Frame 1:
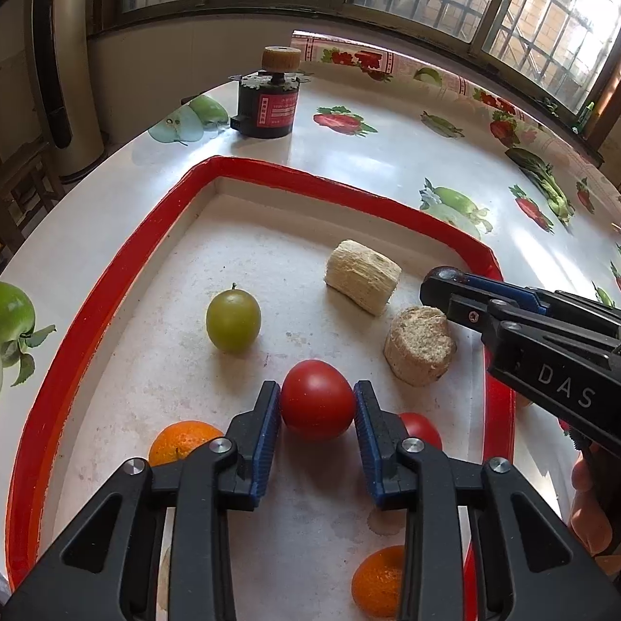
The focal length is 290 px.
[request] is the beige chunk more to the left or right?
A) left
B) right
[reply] B
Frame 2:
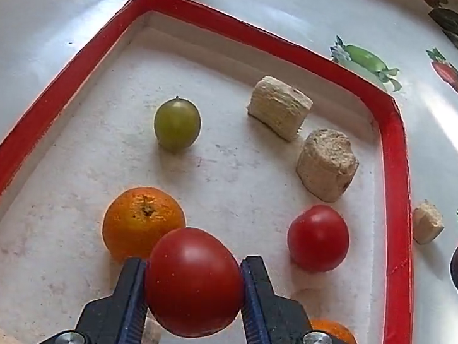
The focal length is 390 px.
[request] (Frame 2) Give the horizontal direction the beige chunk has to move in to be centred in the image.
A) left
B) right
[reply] A
